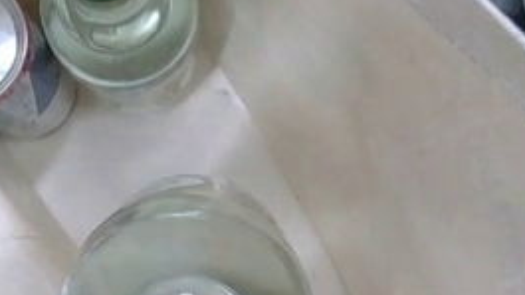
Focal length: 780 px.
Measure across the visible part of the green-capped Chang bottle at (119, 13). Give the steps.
True size ≈ 6.1 cm
Endpoints: (41, 11), (196, 16)
Apparent size = √((196 − 41)² + (16 − 11)²) = 155 px
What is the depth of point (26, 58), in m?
0.29
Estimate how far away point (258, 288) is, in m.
0.17
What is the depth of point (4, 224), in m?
0.26
